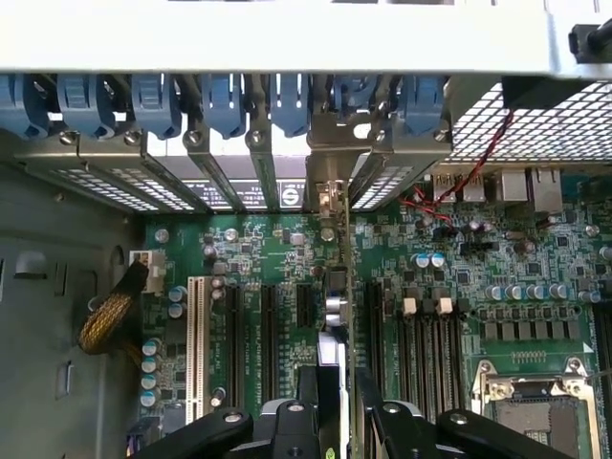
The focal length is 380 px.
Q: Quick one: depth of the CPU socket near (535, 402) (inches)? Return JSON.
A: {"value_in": 8.7}
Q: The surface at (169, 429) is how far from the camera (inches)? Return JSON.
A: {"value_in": 8.3}
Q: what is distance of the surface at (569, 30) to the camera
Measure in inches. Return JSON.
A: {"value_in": 3.5}
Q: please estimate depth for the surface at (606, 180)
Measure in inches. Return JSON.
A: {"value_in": 9.2}
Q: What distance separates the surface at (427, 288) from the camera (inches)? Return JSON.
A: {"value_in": 9.1}
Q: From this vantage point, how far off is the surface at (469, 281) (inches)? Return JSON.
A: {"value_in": 9.1}
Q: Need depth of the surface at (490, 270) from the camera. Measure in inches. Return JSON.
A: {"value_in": 9.2}
